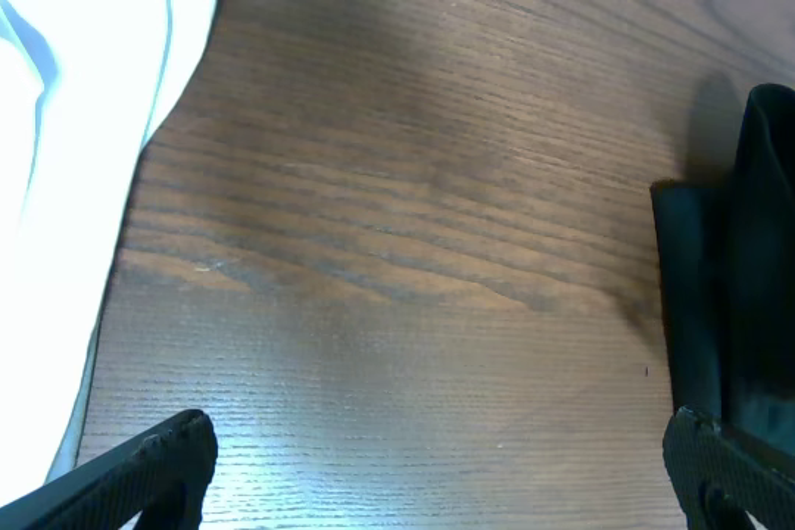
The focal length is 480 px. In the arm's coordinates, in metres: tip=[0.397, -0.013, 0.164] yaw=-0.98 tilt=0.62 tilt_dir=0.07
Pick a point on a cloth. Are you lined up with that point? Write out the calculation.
Cloth: at (80, 64)
Going straight down, the gripper lands at: (332, 348)
Error right in the picture: about -0.113 m
Error up in the picture: about 0.124 m
Picture right, in the arm's axes = (cos(yaw), sin(yaw)) = (cos(-0.98), sin(-0.98)) = (0.557, -0.830)
Picture up, in the arm's axes = (-sin(yaw), cos(yaw)) = (0.830, 0.557)
Move = error right * picture right + error up * picture up = -0.113 * (0.557, -0.830) + 0.124 * (0.830, 0.557) = (0.040, 0.163) m
Goal = tip + move = (0.397, -0.013) + (0.040, 0.163) = (0.437, 0.150) m
Length of the move = sqrt(0.040^2 + 0.163^2) = 0.168 m
Lined up (within 0.02 m)? 0.168 >= 0.02, so no
